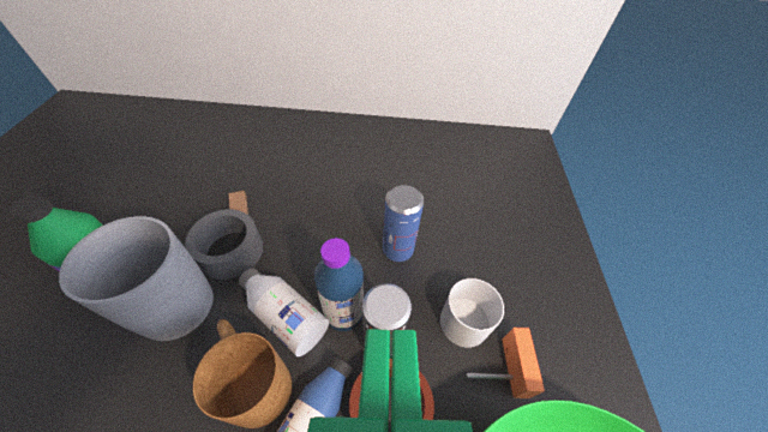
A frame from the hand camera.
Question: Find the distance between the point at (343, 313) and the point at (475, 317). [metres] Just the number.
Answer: 0.198

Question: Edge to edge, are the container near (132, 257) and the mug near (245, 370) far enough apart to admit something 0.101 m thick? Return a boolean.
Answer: false

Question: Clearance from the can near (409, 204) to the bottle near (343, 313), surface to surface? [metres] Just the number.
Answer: 0.083

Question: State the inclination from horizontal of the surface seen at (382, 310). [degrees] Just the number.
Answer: 0

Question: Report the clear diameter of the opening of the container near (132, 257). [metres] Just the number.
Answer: 0.106

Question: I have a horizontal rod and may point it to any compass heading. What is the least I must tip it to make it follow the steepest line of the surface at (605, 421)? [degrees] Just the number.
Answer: 83

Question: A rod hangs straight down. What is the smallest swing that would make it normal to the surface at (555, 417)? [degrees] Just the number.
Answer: 73

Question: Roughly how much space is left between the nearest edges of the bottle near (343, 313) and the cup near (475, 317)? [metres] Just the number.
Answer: 0.113

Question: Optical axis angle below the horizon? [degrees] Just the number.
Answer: 52

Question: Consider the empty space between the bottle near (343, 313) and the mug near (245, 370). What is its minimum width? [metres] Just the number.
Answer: 0.075

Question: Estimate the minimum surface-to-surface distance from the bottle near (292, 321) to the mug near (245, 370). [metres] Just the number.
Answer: 0.015

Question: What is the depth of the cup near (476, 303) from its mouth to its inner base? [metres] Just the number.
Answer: 0.062

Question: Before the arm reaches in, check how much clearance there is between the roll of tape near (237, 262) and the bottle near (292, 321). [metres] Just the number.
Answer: 0.026

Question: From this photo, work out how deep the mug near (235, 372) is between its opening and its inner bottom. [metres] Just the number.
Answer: 0.092

